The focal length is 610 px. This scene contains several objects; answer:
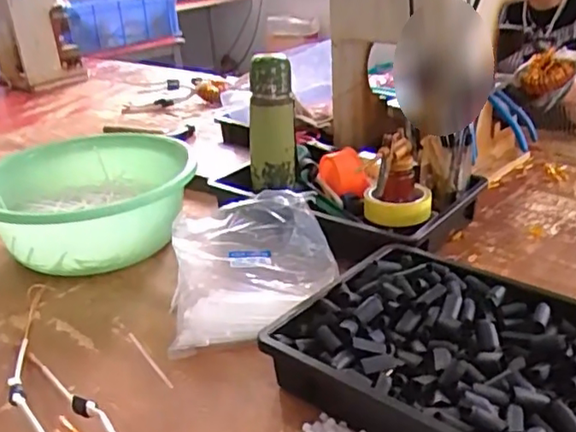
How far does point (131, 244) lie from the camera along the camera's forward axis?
2.619 ft

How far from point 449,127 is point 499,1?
321mm

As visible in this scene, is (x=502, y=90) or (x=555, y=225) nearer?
(x=555, y=225)

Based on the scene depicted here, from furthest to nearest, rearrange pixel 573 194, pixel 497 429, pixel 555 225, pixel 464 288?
pixel 573 194 → pixel 555 225 → pixel 464 288 → pixel 497 429

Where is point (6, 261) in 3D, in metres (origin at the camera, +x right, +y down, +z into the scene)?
(-0.393, 0.064, 0.854)

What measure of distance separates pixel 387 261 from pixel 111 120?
3.379 feet

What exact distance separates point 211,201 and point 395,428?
0.609 m

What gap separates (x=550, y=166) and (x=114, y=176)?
0.750 meters

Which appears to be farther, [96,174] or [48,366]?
[96,174]

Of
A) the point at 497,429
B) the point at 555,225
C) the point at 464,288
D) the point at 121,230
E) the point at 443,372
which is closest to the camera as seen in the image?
the point at 497,429

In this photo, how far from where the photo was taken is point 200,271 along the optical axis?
2.435ft

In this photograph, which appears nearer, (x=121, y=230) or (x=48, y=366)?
(x=48, y=366)

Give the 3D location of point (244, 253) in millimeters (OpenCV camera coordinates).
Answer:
(-54, 46, 765)

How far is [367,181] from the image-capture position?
3.076ft

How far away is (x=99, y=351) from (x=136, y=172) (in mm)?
361

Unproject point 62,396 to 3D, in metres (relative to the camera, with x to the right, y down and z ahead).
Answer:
(-0.224, 0.180, 0.610)

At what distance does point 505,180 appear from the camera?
3.436 ft

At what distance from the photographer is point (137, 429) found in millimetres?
572

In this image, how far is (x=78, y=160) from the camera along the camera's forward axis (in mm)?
989

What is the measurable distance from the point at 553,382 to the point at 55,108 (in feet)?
4.887

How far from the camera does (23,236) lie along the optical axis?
0.820m

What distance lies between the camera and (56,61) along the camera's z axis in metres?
1.840

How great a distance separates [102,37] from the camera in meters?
2.398
